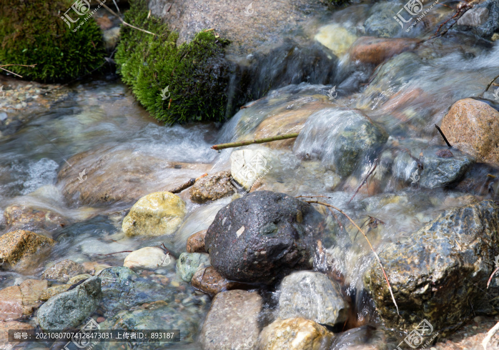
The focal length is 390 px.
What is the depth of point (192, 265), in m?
3.55
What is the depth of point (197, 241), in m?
3.72
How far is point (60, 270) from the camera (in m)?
3.62
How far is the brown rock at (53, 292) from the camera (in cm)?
331.4
